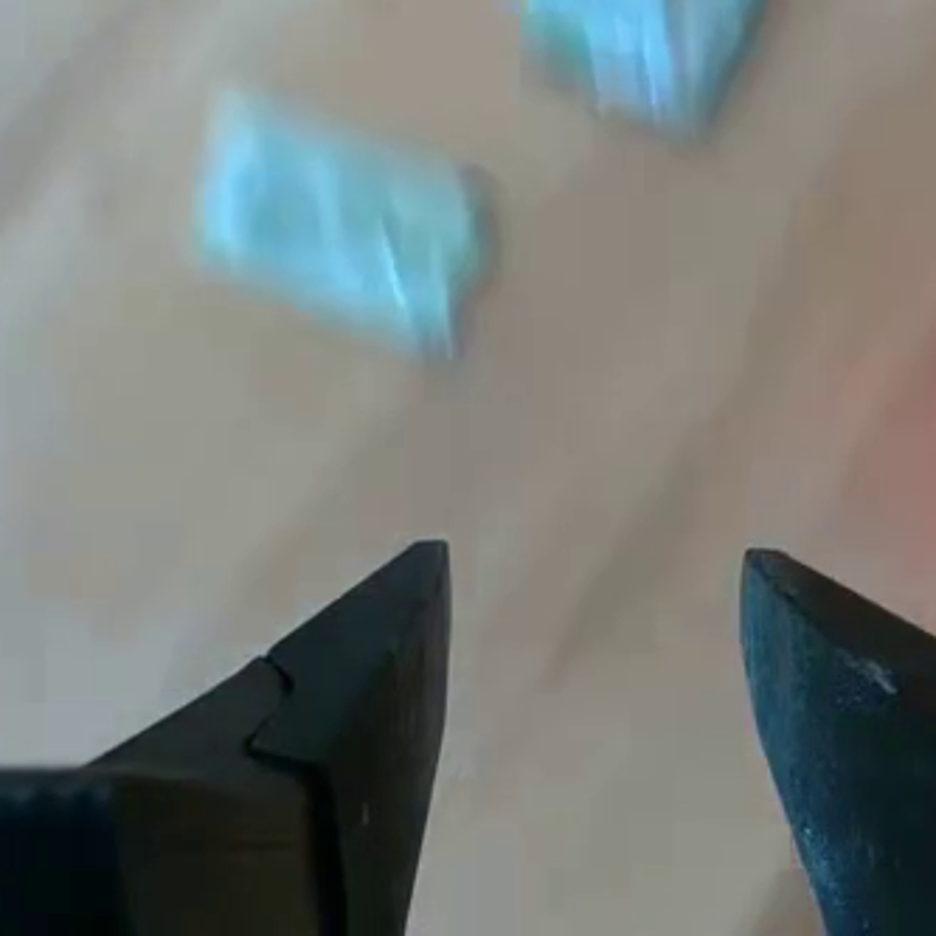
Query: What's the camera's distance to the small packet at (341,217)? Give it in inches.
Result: I'd estimate 7.8 inches.
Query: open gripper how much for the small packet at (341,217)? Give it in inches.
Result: The small packet at (341,217): about 1.6 inches.
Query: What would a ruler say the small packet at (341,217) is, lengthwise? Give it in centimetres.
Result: Estimated 6.3 centimetres.
